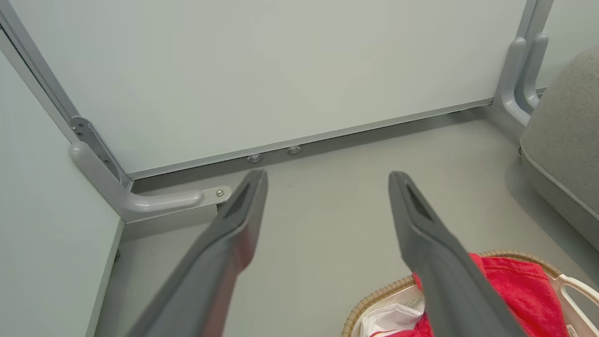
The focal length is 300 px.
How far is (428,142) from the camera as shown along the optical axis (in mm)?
726

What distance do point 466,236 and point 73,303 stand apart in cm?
60.5

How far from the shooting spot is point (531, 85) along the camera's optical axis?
69.0 cm

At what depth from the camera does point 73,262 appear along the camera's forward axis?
41.4 centimetres

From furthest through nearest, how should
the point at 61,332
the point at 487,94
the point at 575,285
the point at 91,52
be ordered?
the point at 487,94 → the point at 91,52 → the point at 61,332 → the point at 575,285

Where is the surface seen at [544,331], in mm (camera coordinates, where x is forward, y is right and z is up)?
(320, 278, -185)

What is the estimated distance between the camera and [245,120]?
24.41 inches

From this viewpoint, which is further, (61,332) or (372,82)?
(372,82)

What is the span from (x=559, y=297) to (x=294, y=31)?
0.538 m

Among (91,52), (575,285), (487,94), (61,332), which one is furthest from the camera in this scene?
(487,94)

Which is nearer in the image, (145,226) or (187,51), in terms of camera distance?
(187,51)

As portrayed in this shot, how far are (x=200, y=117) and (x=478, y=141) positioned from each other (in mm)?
635

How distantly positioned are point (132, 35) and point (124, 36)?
0.44 inches

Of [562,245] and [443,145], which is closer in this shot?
[562,245]

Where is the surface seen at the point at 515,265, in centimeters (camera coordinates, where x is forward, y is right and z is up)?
(33.8, 25.3, -11.4)

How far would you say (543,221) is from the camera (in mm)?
529

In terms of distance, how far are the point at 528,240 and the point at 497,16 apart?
0.448 metres

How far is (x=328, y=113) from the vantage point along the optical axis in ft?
2.137

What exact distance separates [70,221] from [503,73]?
2.878 ft

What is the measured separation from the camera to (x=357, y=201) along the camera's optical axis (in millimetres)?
623

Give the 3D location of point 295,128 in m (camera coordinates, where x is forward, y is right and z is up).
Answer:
(0.659, -0.007, 0.087)

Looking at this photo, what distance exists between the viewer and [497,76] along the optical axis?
683 mm

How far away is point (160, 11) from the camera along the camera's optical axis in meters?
0.465
